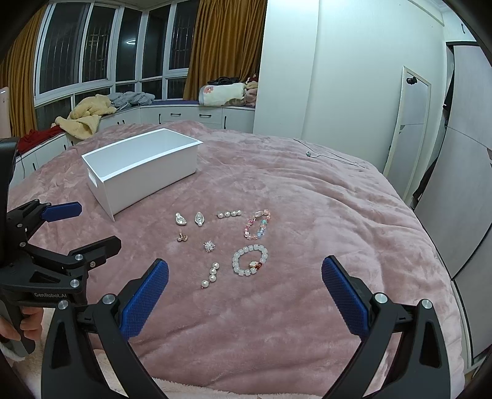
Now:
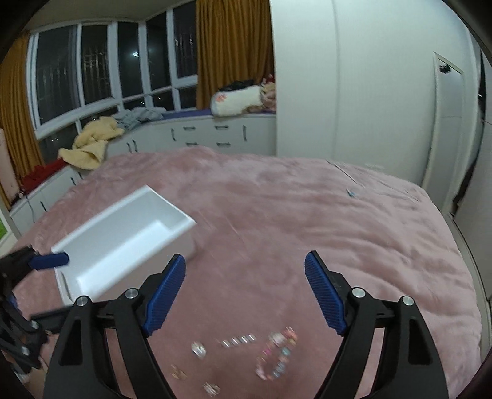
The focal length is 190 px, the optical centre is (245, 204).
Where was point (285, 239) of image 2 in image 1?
[259, 171]
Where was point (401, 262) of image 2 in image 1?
[346, 192]
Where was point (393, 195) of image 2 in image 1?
[344, 162]
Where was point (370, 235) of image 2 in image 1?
[321, 175]
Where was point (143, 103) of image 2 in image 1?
[133, 89]
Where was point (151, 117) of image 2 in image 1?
[141, 101]
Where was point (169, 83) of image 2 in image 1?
[160, 73]
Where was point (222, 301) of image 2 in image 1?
[217, 194]
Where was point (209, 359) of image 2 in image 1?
[208, 226]
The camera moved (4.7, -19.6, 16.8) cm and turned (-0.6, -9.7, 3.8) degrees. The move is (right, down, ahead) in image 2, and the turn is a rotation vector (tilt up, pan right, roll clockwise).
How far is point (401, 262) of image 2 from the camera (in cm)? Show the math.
In image 1: (346, 192)
Lens distortion: too large to triangulate
Depth ≈ 29.8 cm
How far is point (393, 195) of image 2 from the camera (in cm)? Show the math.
In image 1: (344, 162)
Lens distortion: too large to triangulate
Depth ≈ 48.3 cm
